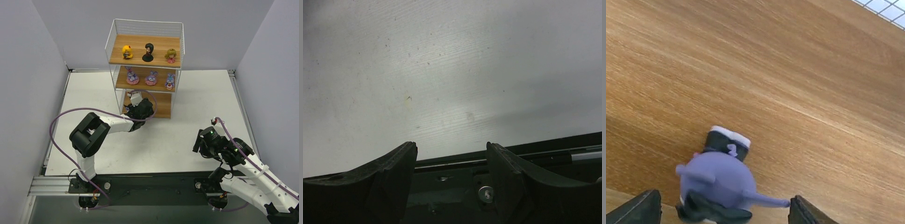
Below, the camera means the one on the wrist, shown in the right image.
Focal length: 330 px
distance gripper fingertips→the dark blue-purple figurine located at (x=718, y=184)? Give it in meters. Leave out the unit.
0.012
